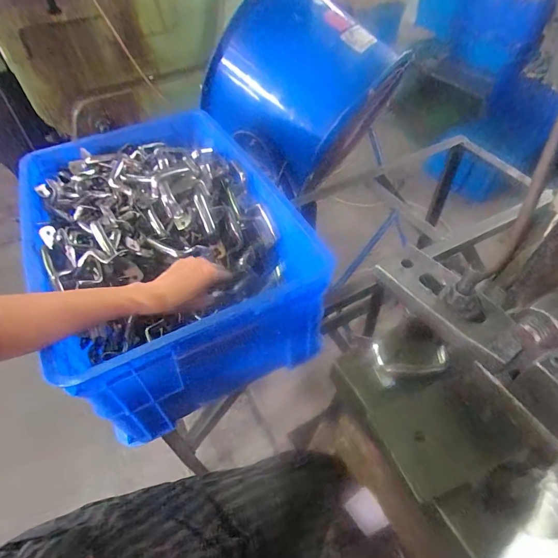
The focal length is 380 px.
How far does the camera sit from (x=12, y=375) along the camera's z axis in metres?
1.364

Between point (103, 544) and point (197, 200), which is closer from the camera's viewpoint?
point (103, 544)

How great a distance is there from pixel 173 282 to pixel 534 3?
8.860ft

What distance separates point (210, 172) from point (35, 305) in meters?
0.368

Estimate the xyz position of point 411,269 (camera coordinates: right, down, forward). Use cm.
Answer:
(14.2, -1.0, 40.5)

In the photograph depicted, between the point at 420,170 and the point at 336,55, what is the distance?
92.9cm

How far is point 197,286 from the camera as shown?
1.523ft

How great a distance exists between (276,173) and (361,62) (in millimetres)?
454

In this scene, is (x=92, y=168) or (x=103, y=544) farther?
(x=92, y=168)

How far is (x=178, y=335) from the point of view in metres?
0.413

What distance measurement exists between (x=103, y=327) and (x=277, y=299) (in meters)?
0.241

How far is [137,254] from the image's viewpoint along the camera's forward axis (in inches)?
22.01

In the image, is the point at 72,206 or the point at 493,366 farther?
the point at 72,206

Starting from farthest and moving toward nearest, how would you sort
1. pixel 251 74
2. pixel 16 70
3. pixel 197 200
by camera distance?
pixel 16 70 > pixel 251 74 > pixel 197 200

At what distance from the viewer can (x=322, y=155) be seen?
881mm

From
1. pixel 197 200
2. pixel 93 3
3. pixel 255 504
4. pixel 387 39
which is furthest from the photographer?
pixel 387 39

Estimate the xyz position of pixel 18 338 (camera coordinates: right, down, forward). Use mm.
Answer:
(-259, 59, 374)

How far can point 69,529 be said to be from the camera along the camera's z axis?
0.376 m

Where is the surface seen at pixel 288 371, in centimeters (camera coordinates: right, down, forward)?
(3.3, 32.5, 131.5)

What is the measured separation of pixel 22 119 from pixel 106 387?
1497 mm

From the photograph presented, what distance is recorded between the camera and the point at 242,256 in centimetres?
60.5

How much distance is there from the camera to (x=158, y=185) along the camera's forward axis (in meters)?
0.583

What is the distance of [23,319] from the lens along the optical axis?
1.240 ft
